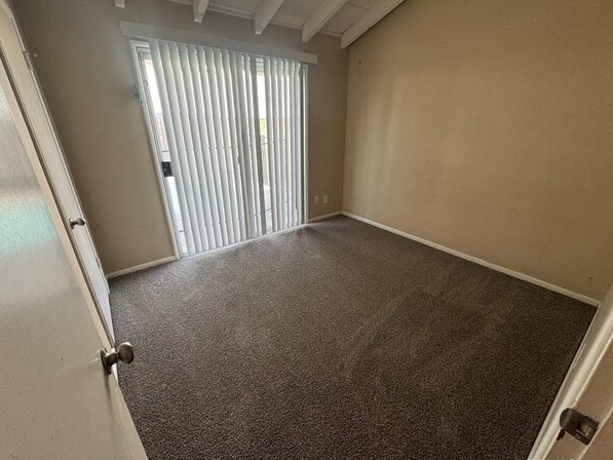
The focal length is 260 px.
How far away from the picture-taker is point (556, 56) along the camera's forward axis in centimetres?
200

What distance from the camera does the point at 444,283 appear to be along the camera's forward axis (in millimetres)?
2394

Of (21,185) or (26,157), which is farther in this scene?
(26,157)

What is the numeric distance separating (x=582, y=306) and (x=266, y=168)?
3.17m

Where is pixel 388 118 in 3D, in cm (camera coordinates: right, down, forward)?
(100, -136, 314)

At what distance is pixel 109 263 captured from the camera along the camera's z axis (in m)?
2.39

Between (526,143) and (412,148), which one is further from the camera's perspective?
(412,148)

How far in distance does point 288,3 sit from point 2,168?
2.92 m

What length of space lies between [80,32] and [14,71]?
3.42 feet

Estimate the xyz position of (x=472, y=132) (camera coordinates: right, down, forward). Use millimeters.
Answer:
(1625, -952, 2536)

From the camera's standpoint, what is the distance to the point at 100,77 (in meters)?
2.00

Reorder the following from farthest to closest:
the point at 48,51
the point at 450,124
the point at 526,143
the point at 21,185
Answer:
the point at 450,124 > the point at 526,143 > the point at 48,51 > the point at 21,185

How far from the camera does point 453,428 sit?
1280 mm

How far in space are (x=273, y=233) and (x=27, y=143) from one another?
2.55m

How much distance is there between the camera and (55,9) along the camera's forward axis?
1.75 m

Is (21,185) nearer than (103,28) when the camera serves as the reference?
Yes

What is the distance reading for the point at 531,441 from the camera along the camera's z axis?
1.24m

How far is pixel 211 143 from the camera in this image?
2.58 m

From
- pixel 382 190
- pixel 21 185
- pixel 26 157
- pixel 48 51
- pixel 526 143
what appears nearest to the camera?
pixel 21 185

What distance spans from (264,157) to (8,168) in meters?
2.69

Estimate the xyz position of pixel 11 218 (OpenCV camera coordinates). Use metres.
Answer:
(-0.45, -0.02, 0.38)

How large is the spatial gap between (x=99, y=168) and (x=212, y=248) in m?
1.29

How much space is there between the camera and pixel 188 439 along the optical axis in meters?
1.21
